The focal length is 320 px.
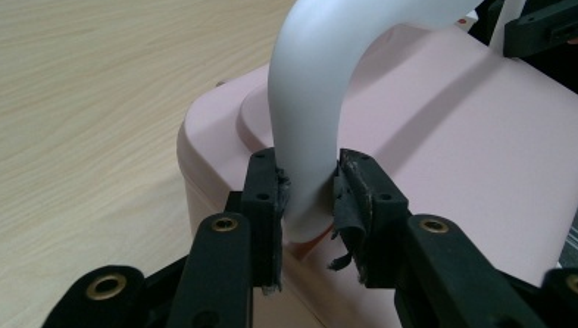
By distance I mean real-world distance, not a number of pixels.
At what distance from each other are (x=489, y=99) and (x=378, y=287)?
0.155 m

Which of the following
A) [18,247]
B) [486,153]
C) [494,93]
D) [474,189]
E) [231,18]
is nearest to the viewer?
[474,189]

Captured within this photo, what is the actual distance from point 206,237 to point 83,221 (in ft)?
0.739

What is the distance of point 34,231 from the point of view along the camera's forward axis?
228 mm

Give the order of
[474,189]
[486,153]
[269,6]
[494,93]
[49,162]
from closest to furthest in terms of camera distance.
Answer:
[474,189] → [486,153] → [494,93] → [49,162] → [269,6]

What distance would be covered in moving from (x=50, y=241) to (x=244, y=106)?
0.191 meters

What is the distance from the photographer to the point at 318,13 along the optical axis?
0.075 meters

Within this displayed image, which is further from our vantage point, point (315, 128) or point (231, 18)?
point (231, 18)

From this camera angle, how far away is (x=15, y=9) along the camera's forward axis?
0.359 m

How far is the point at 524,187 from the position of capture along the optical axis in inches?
5.57

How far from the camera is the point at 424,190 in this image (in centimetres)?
12.8

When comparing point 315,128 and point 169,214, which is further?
point 169,214

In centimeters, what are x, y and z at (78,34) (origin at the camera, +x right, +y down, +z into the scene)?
(-24.3, -15.0, 35.7)

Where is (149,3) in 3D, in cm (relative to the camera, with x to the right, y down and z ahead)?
(-18.9, -21.7, 41.9)

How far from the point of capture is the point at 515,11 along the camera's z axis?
0.618 feet

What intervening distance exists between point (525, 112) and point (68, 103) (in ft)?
1.207

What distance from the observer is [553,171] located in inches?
6.12

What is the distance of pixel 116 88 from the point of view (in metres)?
0.322

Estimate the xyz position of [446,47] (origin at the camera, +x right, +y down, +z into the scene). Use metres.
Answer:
(0.101, -0.075, 0.205)

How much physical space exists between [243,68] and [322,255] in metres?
0.329

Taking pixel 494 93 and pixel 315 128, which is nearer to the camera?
pixel 315 128

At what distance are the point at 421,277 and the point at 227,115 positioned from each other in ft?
0.384

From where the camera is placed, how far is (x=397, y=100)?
6.84 inches
